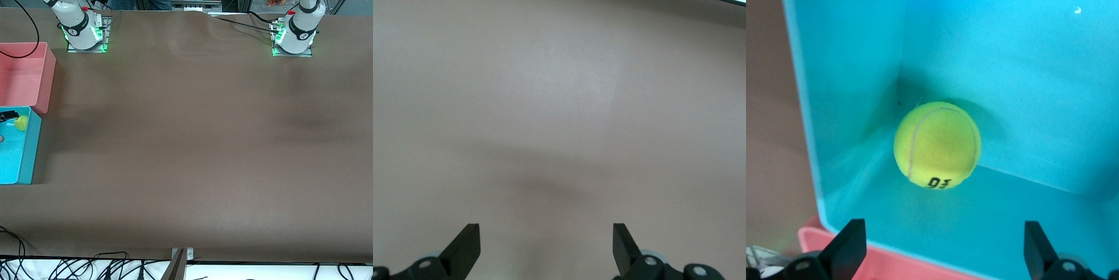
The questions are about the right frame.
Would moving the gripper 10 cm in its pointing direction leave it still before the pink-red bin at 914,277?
yes
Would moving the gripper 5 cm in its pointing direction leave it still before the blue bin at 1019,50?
no
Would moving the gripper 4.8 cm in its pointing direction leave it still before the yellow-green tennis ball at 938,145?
no
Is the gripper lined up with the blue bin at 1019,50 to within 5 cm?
no
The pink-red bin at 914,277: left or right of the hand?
left
